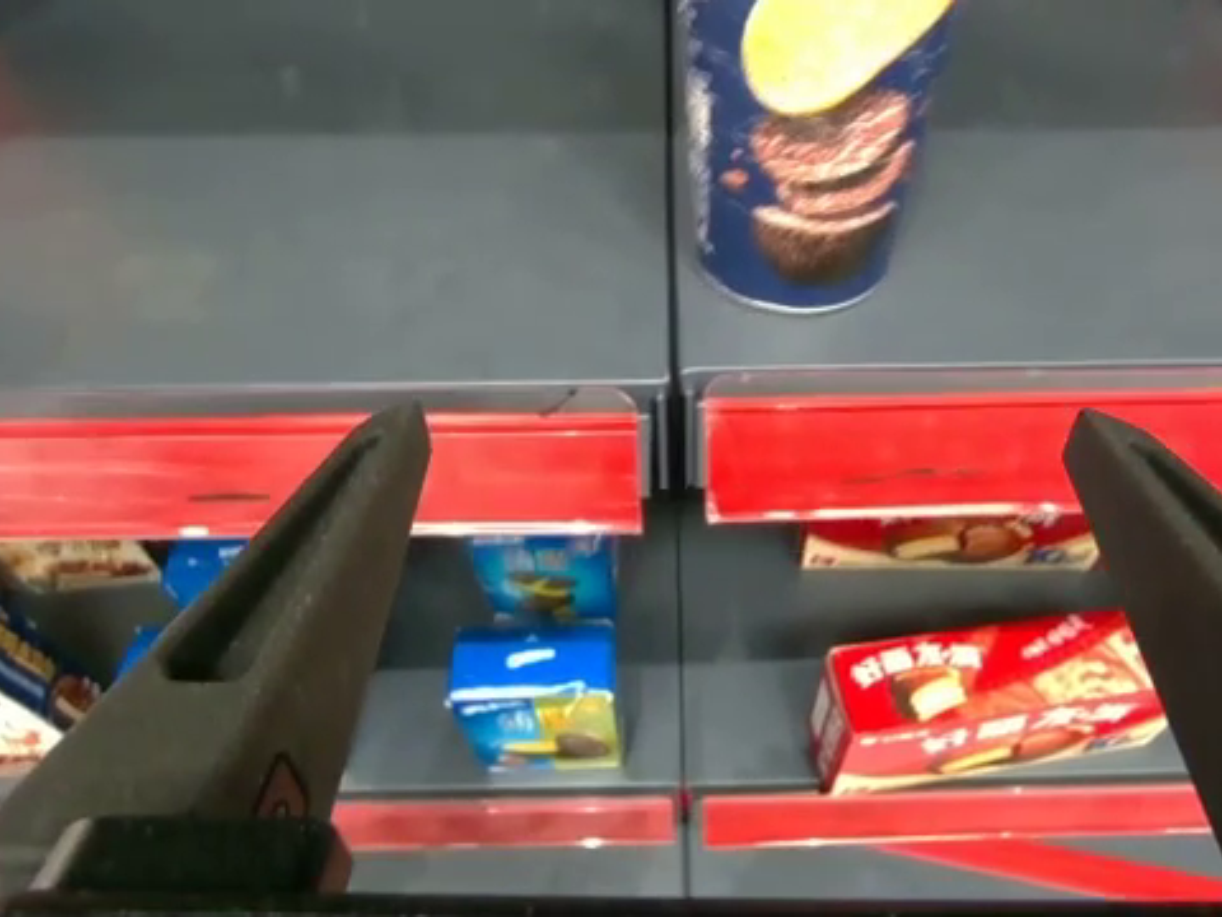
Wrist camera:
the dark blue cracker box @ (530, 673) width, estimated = 9.6 centimeters
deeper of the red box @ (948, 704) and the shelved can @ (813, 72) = The red box
